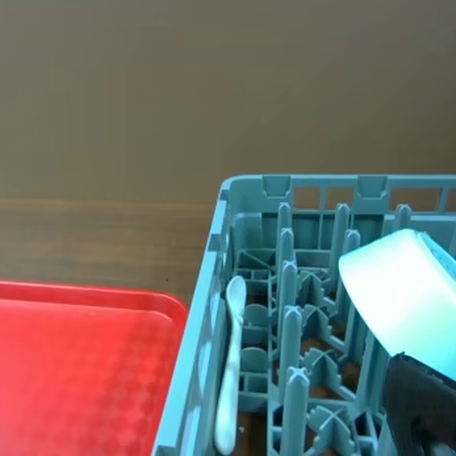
In order to align with the red tray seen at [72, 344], should the arm translate left or right? Use a full sentence. -> For alignment with the red tray, the direction of travel is left.
how far ahead along the gripper direction is the red tray
I need it in centimeters. Use a full sentence. -> The approach-axis offset between the TCP and the red tray is 23.0 cm.
how far is the white spoon seen at [235, 289] off the gripper centerline, left or right, in centimeters? Use a full sentence. -> The TCP must translate sideways to align with the white spoon seen at [235, 289], by 4.6 cm right.
13 cm forward along the gripper axis — would that still leave it short of the white spoon seen at [235, 289]? -> yes
